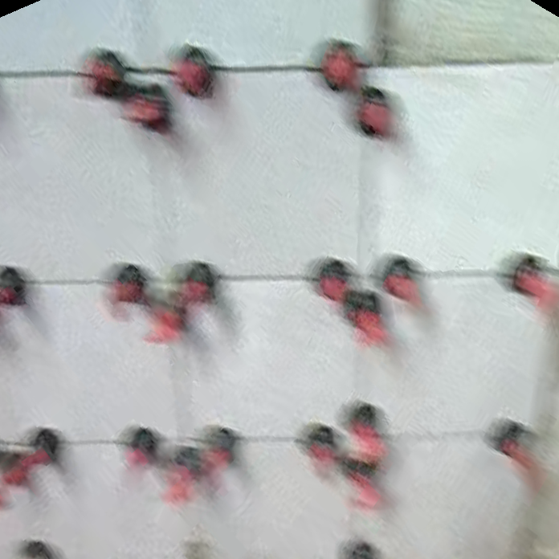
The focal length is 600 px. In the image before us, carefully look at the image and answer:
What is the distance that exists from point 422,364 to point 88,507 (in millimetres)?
323

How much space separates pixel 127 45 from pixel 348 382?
0.979ft

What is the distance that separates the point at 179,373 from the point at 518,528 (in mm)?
344

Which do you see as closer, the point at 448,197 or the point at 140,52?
the point at 140,52

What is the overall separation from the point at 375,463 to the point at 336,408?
0.060 m

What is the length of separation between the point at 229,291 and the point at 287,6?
242 millimetres

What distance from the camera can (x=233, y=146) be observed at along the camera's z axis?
18.36 inches

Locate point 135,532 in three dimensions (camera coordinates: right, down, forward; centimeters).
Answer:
(-13.4, 23.4, 55.4)

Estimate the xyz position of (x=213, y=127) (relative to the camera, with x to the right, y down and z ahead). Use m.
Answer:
(-0.049, -0.113, 0.446)

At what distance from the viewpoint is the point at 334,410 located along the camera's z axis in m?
0.497

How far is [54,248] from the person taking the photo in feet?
2.080

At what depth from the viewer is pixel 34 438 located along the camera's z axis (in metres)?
0.500

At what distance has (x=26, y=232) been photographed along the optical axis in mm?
576

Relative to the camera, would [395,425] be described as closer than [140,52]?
No

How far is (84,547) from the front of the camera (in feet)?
1.832

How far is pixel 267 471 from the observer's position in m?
0.521

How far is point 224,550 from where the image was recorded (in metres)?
0.563

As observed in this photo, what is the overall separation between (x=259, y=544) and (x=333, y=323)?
0.241 m

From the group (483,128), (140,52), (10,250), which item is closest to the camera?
(140,52)

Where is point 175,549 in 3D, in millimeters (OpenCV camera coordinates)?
(-98, 256, 565)

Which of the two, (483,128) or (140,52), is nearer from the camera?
(140,52)

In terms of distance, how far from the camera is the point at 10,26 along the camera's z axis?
42.1 centimetres

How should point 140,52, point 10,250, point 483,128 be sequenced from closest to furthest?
point 140,52 < point 483,128 < point 10,250
